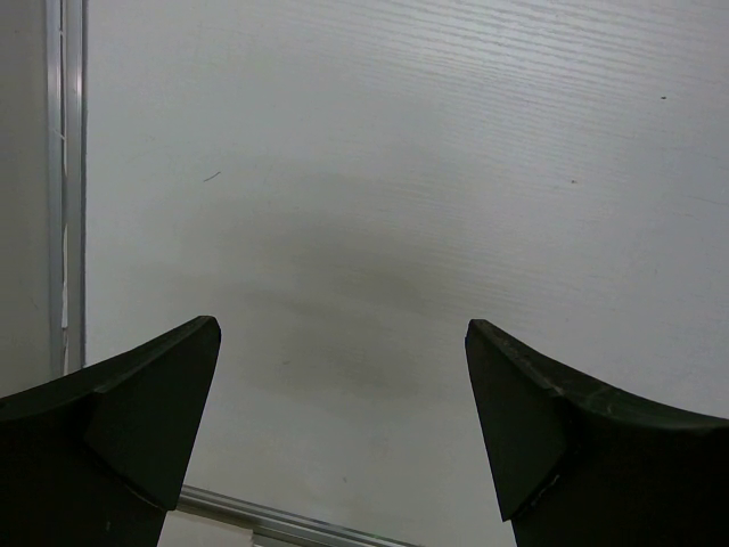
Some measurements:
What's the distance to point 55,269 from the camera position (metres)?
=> 0.337 metres.
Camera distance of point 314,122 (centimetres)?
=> 26.8 centimetres.
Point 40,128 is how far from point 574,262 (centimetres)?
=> 36.0 centimetres.
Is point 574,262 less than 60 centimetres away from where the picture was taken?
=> Yes.
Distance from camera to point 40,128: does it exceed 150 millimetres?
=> Yes.
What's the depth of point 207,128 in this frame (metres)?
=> 0.277 metres.
